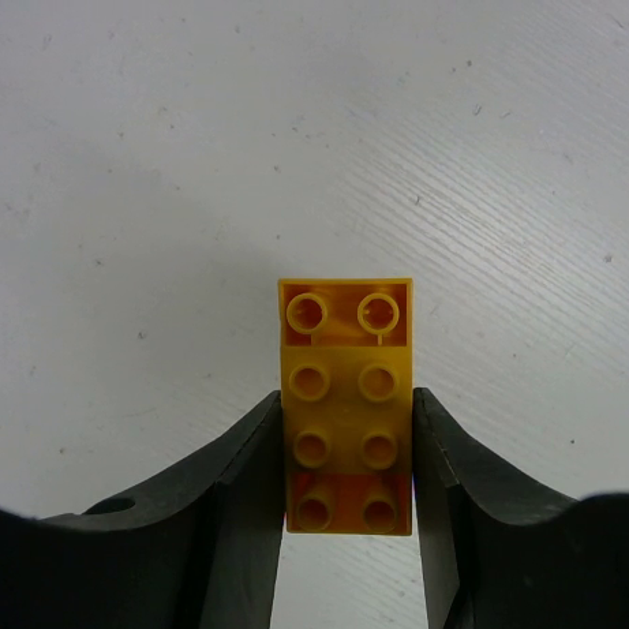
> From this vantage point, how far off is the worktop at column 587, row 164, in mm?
Estimated at 228 mm.
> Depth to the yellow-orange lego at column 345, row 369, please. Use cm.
Maybe 13 cm.
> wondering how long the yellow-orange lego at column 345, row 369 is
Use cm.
6 cm, roughly.
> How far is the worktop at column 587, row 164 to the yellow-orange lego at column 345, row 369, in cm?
approx 16 cm
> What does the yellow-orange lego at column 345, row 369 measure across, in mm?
Around 30 mm, I'd say.
